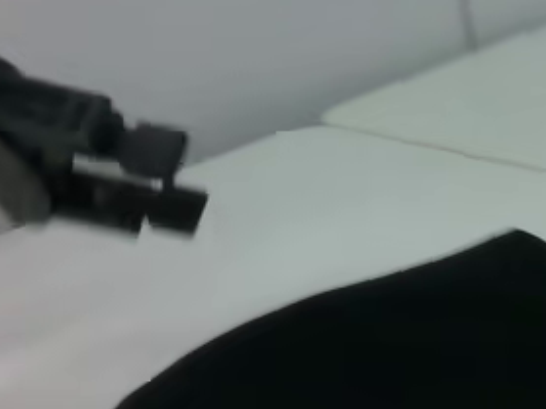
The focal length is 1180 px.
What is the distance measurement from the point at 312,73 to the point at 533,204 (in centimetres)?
35.2

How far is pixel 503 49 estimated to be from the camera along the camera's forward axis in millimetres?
972

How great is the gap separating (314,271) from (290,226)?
0.08 metres

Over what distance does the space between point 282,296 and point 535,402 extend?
0.620ft

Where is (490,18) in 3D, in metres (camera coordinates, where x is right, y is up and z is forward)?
(0.187, 0.161, 1.008)

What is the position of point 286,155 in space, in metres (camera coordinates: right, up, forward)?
(0.009, 0.034, 0.824)

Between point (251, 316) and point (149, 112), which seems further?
point (149, 112)

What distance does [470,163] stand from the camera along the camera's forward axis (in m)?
0.71

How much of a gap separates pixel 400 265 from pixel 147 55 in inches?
14.07

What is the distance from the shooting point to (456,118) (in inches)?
31.84

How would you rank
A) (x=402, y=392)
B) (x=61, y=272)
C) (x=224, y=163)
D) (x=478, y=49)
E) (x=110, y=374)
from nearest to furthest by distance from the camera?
(x=402, y=392) → (x=110, y=374) → (x=61, y=272) → (x=224, y=163) → (x=478, y=49)

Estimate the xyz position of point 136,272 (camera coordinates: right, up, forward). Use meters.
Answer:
(-0.074, -0.037, 0.672)

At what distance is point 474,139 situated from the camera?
29.75 inches

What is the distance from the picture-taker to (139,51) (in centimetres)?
87.6

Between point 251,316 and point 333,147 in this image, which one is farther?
point 333,147

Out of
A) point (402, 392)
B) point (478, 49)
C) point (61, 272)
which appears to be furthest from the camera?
point (478, 49)

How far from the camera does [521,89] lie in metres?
0.84

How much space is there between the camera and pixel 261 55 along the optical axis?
3.011 feet

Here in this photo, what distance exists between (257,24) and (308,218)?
26.7 centimetres

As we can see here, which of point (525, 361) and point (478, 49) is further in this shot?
point (478, 49)

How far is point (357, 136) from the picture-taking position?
82.9 centimetres

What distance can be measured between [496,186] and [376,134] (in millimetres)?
170

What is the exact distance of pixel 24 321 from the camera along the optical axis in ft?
2.11
